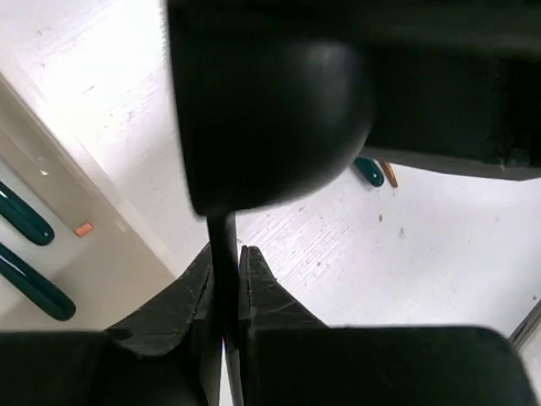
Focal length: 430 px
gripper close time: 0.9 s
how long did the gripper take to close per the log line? 0.9 s
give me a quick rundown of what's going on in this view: A black gripper is at the bottom of the frame, with a big black rounded object on a thin stem blocking much of the upper view. Below is a scuffed white surface, with a pale tray holding teal handles on the left. Another teal tip and a copper-coloured piece peek out behind the black object.
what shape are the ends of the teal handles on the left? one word Rounded
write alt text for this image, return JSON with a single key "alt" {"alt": "Wrist camera view of a black gripper and a large black rounded object above a scuffed white surface, with teal handles in a pale tray at left"}
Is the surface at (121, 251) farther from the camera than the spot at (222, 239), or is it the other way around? surface at (121, 251)
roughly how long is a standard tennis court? A standard tennis court is about 23.8 metres (78 feet) long.
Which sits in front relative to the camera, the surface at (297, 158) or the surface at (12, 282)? surface at (297, 158)
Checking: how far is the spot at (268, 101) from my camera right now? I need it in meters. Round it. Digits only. 0.06
